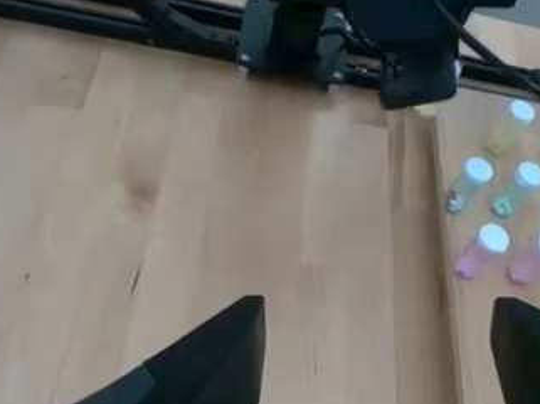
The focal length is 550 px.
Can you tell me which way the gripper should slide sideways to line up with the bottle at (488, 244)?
right

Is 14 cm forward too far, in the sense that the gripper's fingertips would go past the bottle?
no

